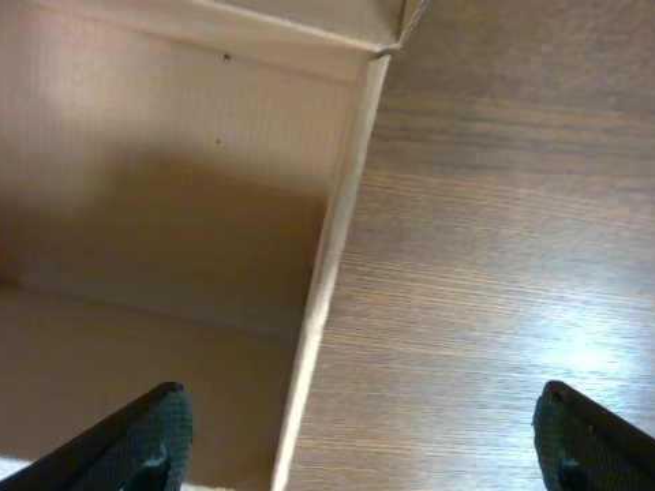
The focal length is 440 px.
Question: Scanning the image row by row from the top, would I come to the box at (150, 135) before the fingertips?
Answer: Yes.

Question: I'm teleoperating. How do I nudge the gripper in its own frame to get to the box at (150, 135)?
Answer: 0.097 m left; 0.030 m up; 0.129 m forward.

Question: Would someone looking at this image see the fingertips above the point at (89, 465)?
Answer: Yes.

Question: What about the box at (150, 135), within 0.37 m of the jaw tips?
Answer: Yes.

